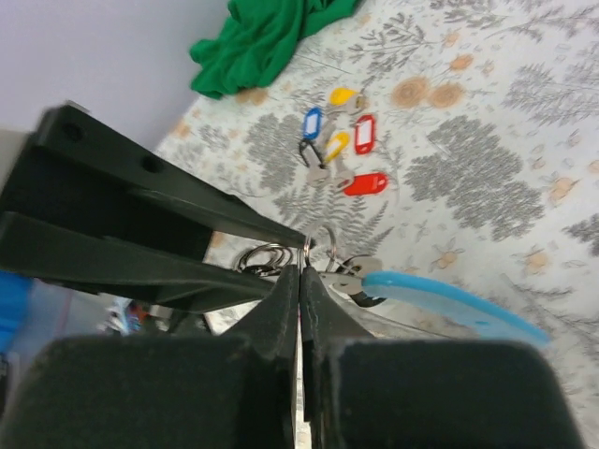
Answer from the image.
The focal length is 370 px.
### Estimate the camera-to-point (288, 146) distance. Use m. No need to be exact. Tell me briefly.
Looking through the camera, point (288, 146) is about 0.46 meters away.

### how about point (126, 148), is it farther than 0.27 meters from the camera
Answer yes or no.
no

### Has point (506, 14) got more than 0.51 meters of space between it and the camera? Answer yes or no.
no

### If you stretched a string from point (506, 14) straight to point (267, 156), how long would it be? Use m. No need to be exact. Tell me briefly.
The direct distance between point (506, 14) and point (267, 156) works out to 0.30 meters.

